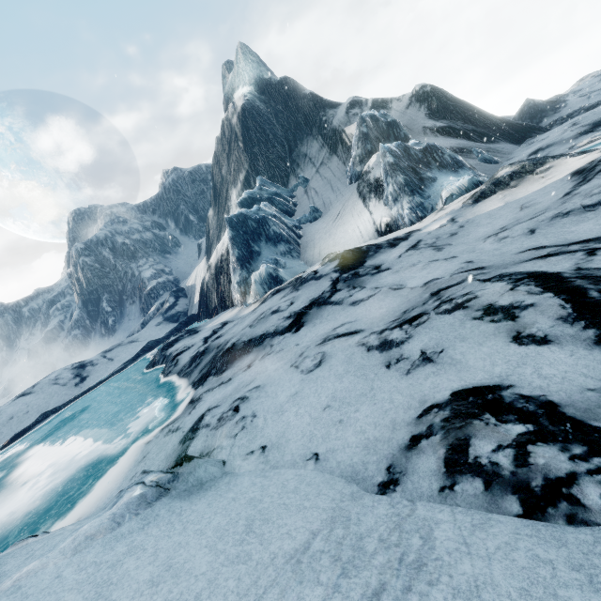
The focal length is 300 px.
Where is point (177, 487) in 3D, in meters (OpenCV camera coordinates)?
(-1.99, 3.04, 4.88)

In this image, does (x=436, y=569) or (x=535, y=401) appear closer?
(x=436, y=569)

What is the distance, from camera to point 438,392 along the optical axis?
13.5ft

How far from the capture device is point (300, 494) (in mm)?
3600

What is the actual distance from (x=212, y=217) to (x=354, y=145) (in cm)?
2535

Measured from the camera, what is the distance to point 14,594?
3615mm

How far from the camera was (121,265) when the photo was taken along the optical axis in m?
60.4

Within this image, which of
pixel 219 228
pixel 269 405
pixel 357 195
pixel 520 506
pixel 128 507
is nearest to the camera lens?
pixel 520 506

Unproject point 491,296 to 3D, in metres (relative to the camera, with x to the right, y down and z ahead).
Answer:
(3.37, -0.07, 5.30)

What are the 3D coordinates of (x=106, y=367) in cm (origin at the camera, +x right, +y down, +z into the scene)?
(-2140, 741, 3316)

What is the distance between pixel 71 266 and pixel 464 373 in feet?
248

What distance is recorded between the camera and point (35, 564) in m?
4.05

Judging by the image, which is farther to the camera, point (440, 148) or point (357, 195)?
point (357, 195)

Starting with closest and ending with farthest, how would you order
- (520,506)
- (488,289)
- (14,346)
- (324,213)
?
(520,506)
(488,289)
(324,213)
(14,346)

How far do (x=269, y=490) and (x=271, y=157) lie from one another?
1688 inches

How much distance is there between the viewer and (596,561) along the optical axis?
1731 millimetres

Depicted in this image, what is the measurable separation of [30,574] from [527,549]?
223 inches

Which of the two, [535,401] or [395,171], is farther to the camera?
[395,171]

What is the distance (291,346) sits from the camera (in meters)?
9.46

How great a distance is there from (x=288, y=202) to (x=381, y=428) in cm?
3360

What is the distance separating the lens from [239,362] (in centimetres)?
1102

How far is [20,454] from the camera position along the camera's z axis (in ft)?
58.0

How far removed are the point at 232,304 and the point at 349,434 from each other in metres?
24.0
